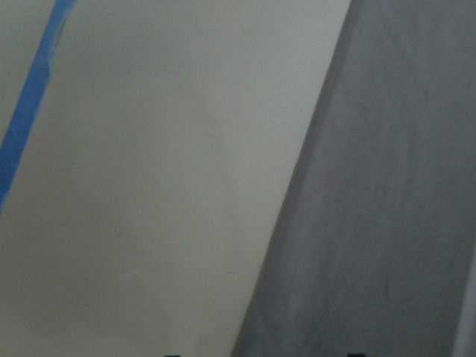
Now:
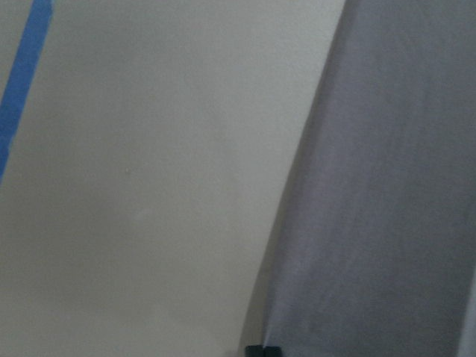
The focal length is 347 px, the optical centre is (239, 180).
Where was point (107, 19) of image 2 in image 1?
[102, 76]
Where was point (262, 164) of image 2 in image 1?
[251, 218]
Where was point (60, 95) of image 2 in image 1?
[53, 150]
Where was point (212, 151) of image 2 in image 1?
[202, 204]
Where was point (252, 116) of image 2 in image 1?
[242, 170]
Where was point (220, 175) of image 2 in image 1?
[209, 229]
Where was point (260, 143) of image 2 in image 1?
[249, 197]
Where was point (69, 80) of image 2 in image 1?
[63, 135]
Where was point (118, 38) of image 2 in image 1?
[112, 94]
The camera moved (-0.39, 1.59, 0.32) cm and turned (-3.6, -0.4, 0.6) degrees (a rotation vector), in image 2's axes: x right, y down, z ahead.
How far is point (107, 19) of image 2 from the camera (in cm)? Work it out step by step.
In image 1: (102, 76)
Lens distortion: small
Without the rotation = (102, 76) rotated by (3.6, 0.4, -0.6) degrees = (101, 54)
Disparity in y = 54 − 19 = 35 px
Pixels from centre = 54 − 180 = -126 px
Depth = (focal length × move down − pixels from centre × move ahead) / disparity = (347 × 1.59 − (-126) × 0.32) / 35 = (551.73 − (-40.32)) / 35 = 592.05 / 35 = 16.9 cm
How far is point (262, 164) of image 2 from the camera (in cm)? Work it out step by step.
In image 1: (251, 218)
Lens distortion: small
Without the rotation = (251, 218) rotated by (3.6, 0.4, -0.6) degrees = (254, 196)
Disparity in y = 196 − 164 = 32 px
Pixels from centre = 196 − 180 = 16 px
Depth = (focal length × move down − pixels from centre × move ahead) / disparity = (347 × 1.59 − 16 × 0.32) / 32 = (551.73 − 5.12) / 32 = 546.61 / 32 = 17.1 cm
